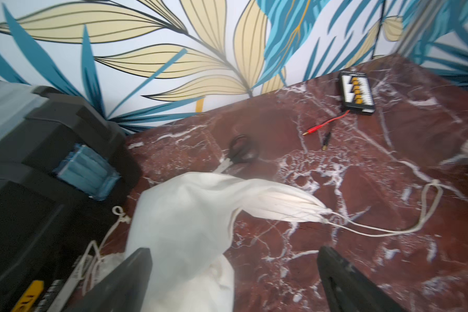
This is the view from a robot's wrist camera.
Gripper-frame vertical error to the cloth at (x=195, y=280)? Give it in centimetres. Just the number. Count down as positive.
+13.4
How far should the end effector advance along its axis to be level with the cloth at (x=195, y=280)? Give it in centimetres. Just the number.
6.3
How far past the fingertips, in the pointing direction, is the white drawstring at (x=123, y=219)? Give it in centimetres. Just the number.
16.5
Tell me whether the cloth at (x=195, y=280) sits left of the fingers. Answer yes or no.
yes
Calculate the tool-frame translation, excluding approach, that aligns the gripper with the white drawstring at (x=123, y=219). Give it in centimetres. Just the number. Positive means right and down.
[-19.4, +14.5]
